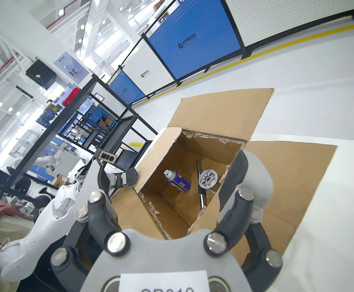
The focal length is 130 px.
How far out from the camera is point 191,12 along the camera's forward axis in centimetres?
169.7

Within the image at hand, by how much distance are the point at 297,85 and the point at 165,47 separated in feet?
6.868

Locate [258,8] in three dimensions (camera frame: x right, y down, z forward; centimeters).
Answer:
(99.0, -160.1, 137.2)

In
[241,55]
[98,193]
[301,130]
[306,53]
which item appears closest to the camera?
[98,193]

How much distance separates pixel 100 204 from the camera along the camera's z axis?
2.90 inches

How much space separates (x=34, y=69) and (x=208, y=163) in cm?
389.7

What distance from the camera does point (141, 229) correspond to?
28.7cm

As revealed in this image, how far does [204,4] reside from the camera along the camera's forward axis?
1.560 metres

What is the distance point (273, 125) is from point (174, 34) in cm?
206.0

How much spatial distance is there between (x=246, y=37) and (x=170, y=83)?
1634mm

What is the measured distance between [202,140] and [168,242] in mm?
333

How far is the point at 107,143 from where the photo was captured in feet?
3.393

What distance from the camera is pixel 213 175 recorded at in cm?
37.9

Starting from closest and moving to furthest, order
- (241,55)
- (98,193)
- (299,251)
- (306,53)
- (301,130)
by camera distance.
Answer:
(98,193) → (299,251) → (301,130) → (306,53) → (241,55)

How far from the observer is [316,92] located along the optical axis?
0.984 m

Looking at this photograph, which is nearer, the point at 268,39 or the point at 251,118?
the point at 251,118

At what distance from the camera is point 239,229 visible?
0.202ft

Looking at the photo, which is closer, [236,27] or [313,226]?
[313,226]

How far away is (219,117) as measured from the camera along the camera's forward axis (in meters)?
0.321

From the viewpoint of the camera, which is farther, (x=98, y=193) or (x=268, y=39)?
(x=268, y=39)

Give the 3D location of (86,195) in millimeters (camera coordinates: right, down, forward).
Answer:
(-54, 31, 83)

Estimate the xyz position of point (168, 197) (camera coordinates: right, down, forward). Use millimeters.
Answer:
(-15, 192, 507)

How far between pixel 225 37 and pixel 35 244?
262.7 cm
